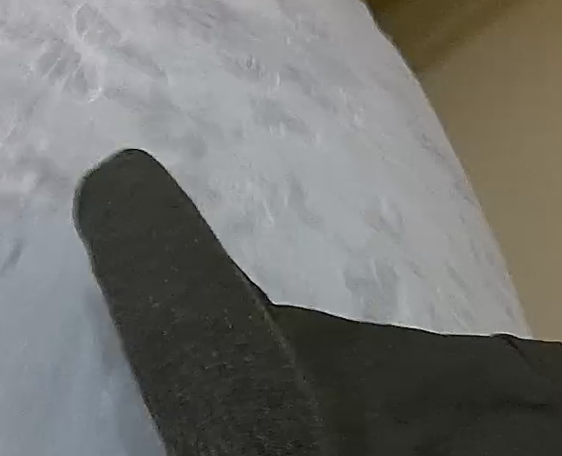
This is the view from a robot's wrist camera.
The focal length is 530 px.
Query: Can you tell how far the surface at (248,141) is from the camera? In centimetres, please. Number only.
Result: 45
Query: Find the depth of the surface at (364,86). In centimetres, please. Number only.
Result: 86
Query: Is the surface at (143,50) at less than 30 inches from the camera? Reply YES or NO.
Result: YES
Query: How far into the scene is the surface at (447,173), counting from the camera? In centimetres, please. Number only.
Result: 93
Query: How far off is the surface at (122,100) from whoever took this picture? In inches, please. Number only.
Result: 14
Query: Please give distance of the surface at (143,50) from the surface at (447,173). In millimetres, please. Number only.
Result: 650
